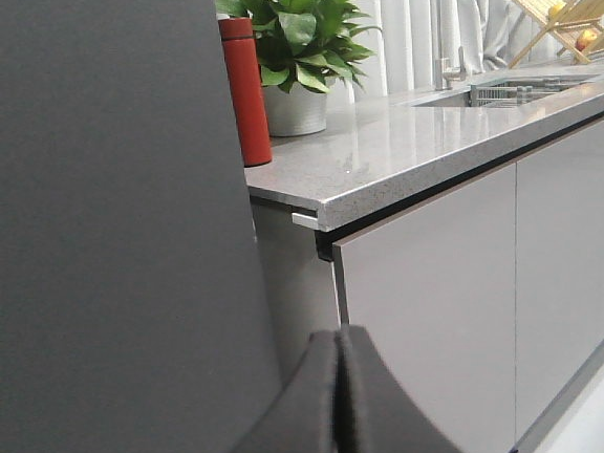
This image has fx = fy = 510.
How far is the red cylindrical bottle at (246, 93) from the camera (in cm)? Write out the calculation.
Physical span ~ 23.0 cm
Endpoints: (234, 19), (258, 164)
Span in the image = sqrt((258 - 234)**2 + (164 - 19)**2) = 147 px
Depth = focal length * physical span / span in the image = 510 * 23.0 / 147 = 79.8 cm
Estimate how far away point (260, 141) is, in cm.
87.1
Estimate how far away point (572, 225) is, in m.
1.265
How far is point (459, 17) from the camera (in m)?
1.872
